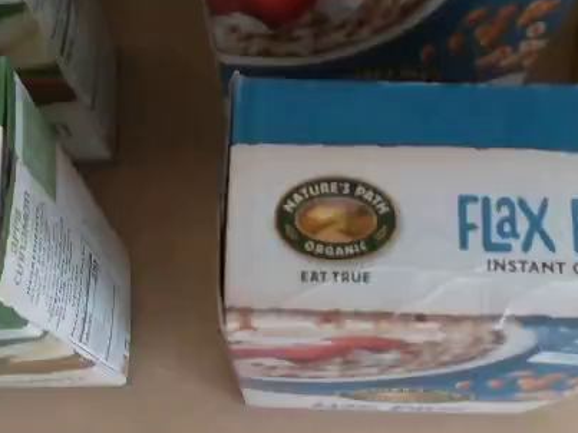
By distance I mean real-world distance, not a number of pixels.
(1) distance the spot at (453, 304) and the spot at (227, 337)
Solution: Around 57 millimetres.
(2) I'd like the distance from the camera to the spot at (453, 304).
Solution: Around 207 millimetres.
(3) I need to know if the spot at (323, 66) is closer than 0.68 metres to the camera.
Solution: Yep.
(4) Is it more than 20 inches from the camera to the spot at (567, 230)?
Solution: Nope.
